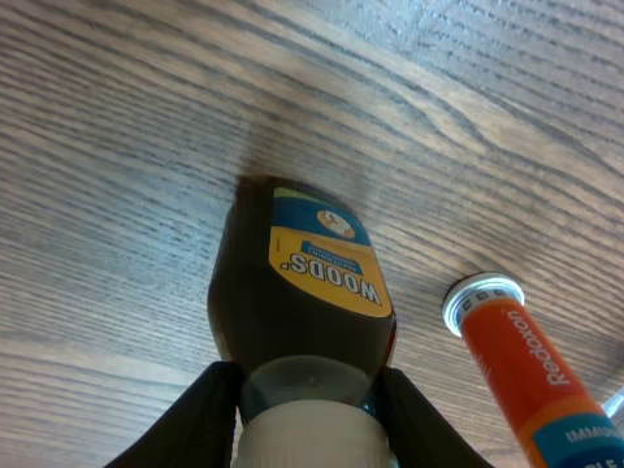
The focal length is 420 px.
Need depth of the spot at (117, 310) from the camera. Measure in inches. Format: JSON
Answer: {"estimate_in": 7}
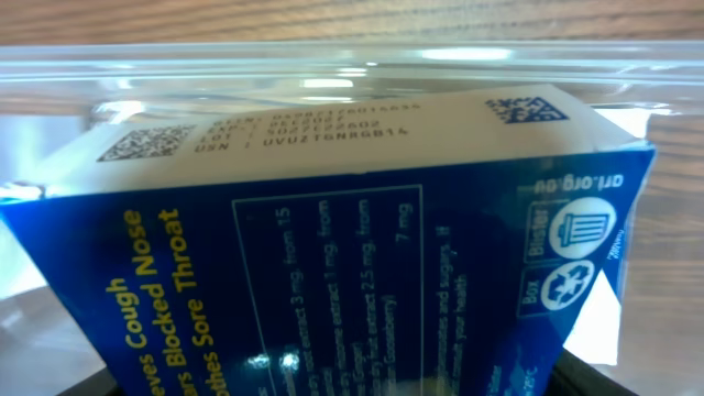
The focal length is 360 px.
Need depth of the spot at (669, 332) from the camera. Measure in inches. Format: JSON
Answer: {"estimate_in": 8}
